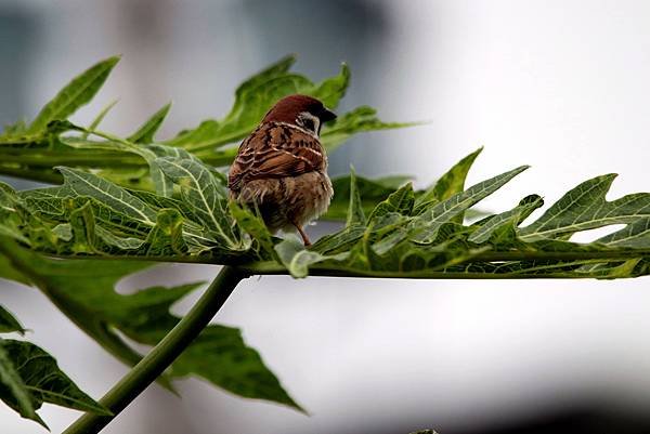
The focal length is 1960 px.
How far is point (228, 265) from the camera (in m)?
0.933
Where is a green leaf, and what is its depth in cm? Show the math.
Pixel: (231, 366)
Edges: (190, 345), (303, 409)
Size in the image = sqrt((303 - 190)**2 + (409 - 345)**2) = 130 px
Actual size ~ 8.0 cm
Depth = focal length * actual size / size in the image = 1960 * 8.0 / 130 = 120.6 cm
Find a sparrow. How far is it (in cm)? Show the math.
Pixel: (285, 166)
Edges: (274, 233), (297, 94)
Size in the image = sqrt((297 - 274)**2 + (233 - 94)**2) = 141 px
Actual size ~ 8.7 cm
Depth = focal length * actual size / size in the image = 1960 * 8.7 / 141 = 120.9 cm
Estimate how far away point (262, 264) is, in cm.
92.8
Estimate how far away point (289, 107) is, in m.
1.297
